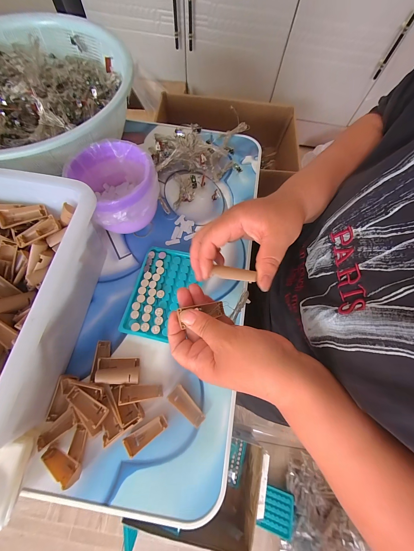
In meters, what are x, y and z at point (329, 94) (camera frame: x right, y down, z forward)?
(0.530, -0.784, 0.952)

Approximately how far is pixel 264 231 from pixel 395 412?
0.550 feet

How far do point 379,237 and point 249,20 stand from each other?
1.094 meters

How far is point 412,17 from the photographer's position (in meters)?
0.719

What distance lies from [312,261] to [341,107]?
115.5 centimetres

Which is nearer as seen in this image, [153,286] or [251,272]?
[251,272]

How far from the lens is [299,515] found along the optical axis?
0.591 m

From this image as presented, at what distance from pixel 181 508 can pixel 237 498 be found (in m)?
0.548

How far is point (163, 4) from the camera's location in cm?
75.6

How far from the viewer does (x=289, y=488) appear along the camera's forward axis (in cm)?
64.3

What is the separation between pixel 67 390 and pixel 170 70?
3.886 ft

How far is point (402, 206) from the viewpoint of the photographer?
0.566ft

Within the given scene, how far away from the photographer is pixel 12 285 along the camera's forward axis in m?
0.265

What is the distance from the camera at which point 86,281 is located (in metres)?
0.307

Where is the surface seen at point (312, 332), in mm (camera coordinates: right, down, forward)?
(105, 57, 220)

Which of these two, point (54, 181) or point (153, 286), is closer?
point (54, 181)

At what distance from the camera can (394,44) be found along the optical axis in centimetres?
78.5

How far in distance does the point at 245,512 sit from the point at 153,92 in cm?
152.8

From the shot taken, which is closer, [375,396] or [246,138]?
[375,396]

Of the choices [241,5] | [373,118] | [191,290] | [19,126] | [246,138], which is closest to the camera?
[191,290]

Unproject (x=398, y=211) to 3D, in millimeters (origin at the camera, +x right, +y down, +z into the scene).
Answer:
(152, -51, 175)

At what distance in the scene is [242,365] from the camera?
17.6 centimetres

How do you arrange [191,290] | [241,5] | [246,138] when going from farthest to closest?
[241,5]
[246,138]
[191,290]
